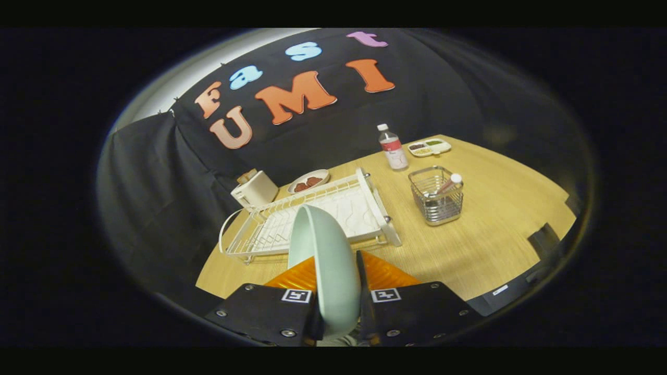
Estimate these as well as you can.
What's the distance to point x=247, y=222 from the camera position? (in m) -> 0.509 m.
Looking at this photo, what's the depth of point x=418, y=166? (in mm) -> 501 mm.
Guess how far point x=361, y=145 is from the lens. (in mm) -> 786 mm.
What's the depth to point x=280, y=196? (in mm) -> 792 mm.
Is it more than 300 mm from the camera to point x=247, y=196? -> Yes.
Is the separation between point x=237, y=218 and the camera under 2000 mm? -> Yes.
